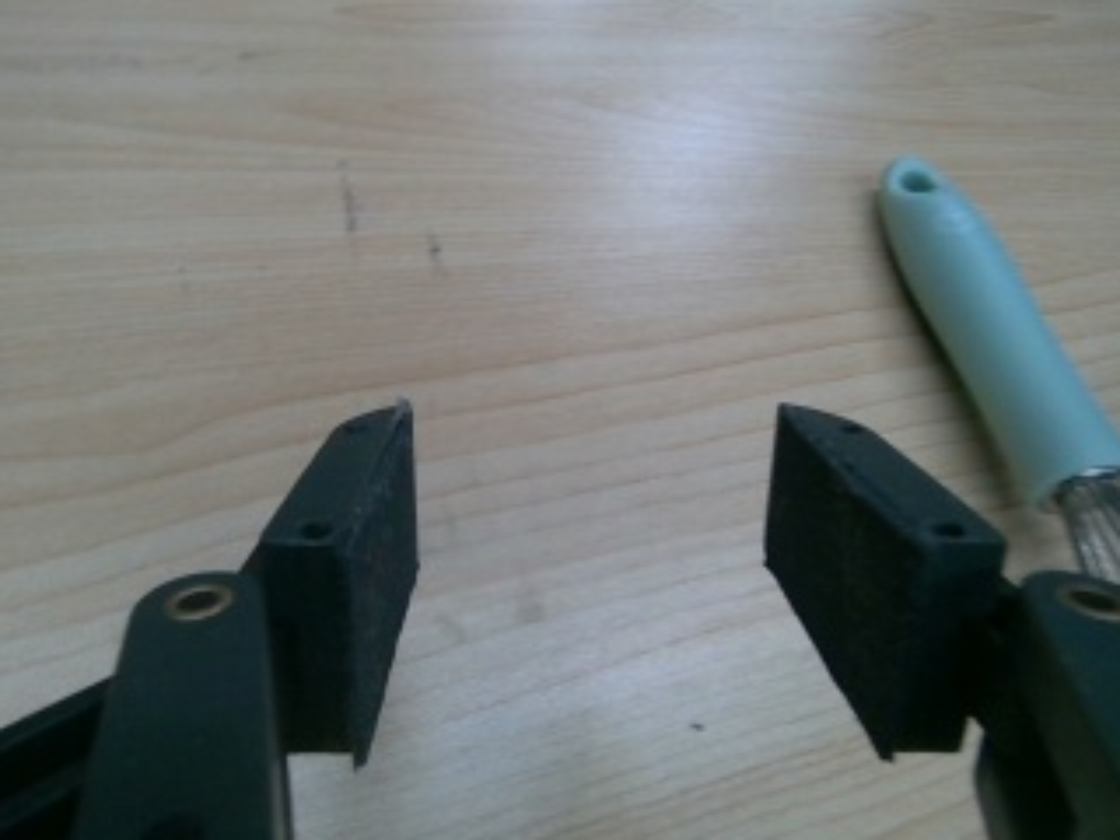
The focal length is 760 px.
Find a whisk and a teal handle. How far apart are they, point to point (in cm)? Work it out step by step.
Whisk: at (1072, 463), depth ≈ 16.3 cm
Teal handle: at (1048, 421), depth ≈ 17.1 cm
Gap in the image plane ≈ 0.9 cm
Depth gap = 17.1 − 16.3 = 0.8 cm
Total distance = √(gap in the image plane² + depth gap²) = √(0.9² + 0.8²) = 1.2 cm
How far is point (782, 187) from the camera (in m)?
0.24
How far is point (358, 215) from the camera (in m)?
0.21
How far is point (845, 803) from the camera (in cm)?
14.2
